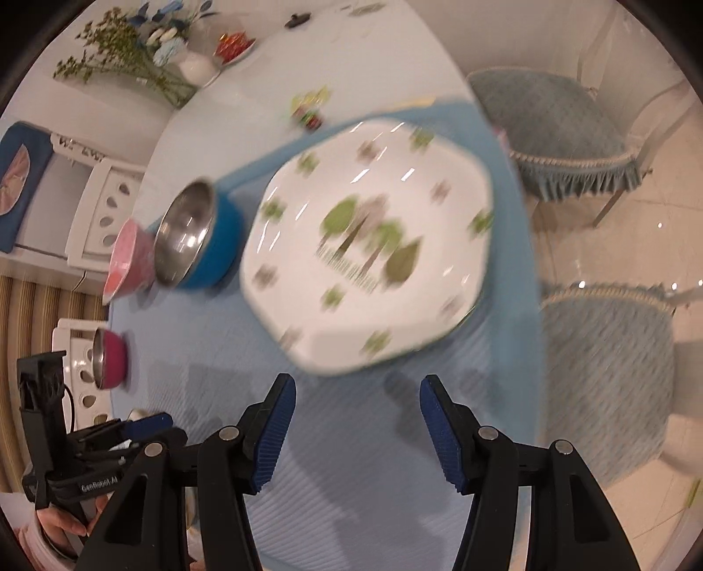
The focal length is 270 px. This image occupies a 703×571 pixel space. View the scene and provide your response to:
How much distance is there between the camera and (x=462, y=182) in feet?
0.468

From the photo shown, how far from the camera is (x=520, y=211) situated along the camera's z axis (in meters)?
0.154

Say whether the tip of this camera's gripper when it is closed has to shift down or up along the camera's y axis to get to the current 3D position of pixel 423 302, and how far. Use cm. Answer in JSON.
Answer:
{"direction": "up", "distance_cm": 3.9}

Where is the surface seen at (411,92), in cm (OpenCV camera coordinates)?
(6.2, -21.9, 20.7)

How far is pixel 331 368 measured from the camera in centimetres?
15.8

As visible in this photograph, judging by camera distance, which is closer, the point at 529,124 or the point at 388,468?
the point at 388,468

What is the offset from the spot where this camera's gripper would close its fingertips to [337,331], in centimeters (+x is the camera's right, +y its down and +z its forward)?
(-1.0, -2.0, 4.3)

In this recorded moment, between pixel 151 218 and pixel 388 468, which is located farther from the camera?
pixel 151 218

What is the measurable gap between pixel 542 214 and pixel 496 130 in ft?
2.616

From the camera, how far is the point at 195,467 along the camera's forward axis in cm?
6.2

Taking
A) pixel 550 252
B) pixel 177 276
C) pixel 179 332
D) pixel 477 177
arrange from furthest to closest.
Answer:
pixel 550 252 → pixel 179 332 → pixel 177 276 → pixel 477 177

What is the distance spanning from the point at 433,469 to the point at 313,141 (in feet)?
0.971

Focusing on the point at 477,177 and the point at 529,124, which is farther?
the point at 529,124

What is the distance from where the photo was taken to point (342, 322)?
0.574 feet

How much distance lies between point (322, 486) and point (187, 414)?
19.4 centimetres

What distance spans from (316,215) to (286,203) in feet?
0.098

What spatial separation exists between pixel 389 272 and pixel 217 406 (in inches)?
8.52

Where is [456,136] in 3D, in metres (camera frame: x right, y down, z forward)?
(0.088, -0.141, 0.179)

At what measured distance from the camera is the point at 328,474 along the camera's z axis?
0.179 m

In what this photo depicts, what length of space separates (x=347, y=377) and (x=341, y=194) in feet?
0.441

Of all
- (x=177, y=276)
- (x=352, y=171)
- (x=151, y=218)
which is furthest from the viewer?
(x=151, y=218)

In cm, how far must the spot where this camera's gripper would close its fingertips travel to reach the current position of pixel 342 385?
6.2

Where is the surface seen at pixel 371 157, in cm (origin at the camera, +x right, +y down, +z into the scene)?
(1.5, -10.7, 17.4)

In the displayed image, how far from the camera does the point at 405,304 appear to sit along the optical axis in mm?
158

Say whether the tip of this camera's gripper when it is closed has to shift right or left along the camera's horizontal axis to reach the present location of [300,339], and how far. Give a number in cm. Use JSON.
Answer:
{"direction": "left", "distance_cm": 3.4}

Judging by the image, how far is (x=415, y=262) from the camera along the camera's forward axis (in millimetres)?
162

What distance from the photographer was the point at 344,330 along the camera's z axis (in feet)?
0.564
